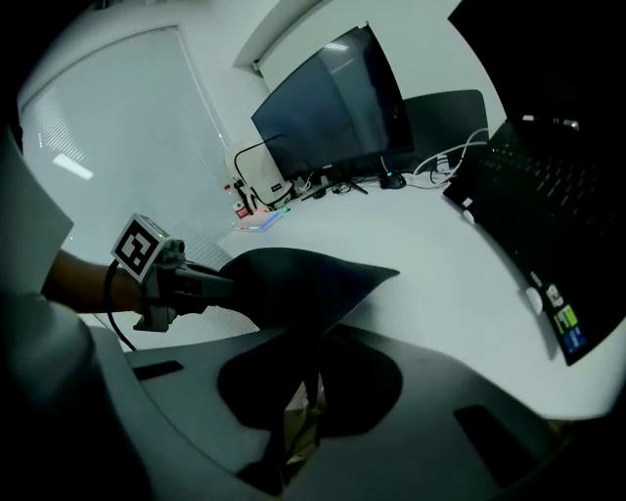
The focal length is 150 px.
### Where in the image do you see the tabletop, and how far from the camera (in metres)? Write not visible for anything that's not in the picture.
(430,265), 0.170 m

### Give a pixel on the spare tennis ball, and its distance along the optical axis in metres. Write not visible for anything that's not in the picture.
not visible

